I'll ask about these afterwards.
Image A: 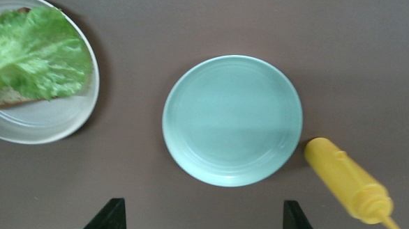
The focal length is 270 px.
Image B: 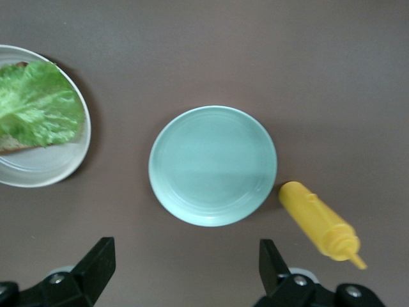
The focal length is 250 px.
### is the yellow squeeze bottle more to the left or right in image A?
Right.

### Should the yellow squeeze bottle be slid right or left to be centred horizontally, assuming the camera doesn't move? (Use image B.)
Left.

